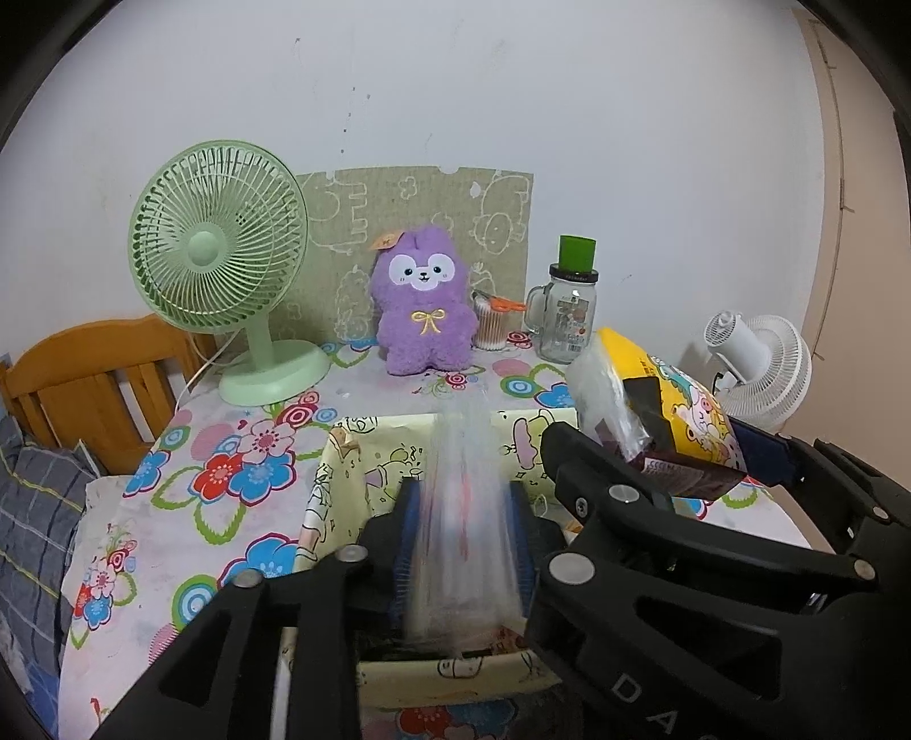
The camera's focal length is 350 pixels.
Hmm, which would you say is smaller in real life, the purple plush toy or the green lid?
The green lid.
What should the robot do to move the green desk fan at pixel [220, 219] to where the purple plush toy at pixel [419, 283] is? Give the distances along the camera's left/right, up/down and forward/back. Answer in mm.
177 mm right, then 21 mm down, then 197 mm forward.
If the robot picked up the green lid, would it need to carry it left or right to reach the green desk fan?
Left.
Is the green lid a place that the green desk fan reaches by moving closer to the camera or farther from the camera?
Farther.
